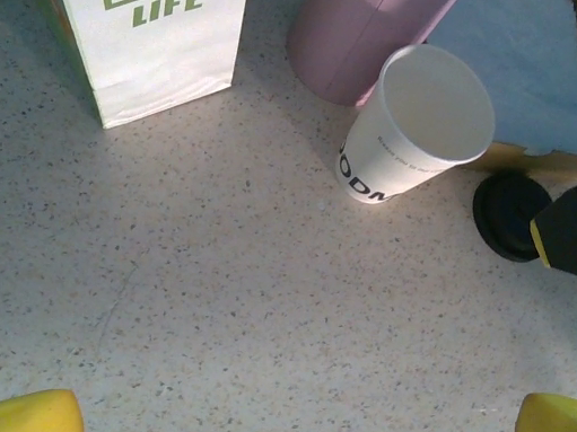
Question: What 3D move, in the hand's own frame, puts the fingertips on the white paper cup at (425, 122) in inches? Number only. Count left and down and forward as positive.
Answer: (-3.6, -0.5, 10.4)

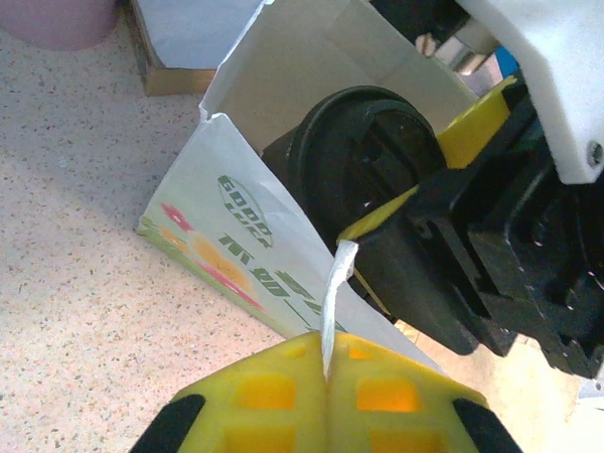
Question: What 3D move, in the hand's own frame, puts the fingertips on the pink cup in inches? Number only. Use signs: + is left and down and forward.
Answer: (8.2, -3.0, 10.2)

